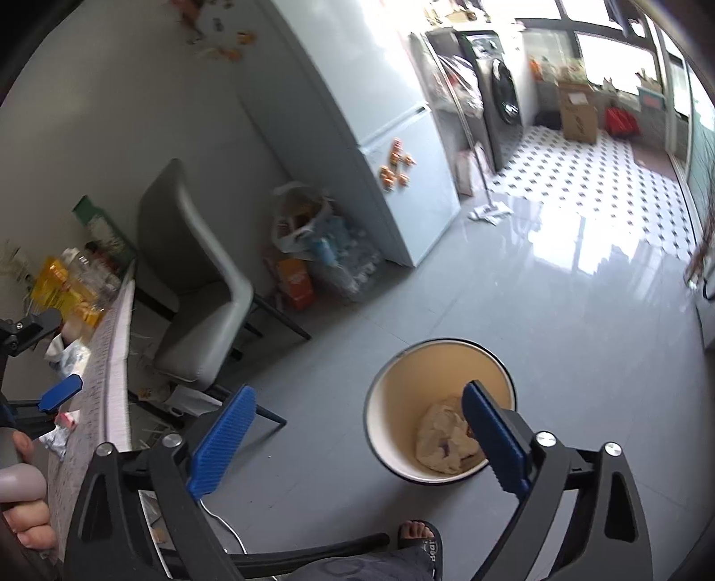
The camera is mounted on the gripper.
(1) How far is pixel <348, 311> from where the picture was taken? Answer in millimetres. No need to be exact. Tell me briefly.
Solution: 1162 millimetres, roughly.
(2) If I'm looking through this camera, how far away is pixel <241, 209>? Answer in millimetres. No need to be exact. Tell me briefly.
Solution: Around 1095 millimetres.
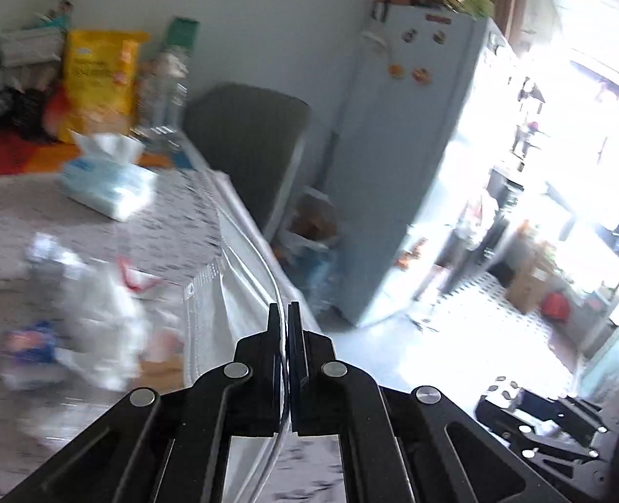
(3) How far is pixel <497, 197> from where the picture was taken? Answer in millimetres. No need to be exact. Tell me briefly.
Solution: 1540 millimetres, roughly.
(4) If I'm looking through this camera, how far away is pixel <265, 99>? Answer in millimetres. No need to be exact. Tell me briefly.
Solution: Around 894 millimetres.
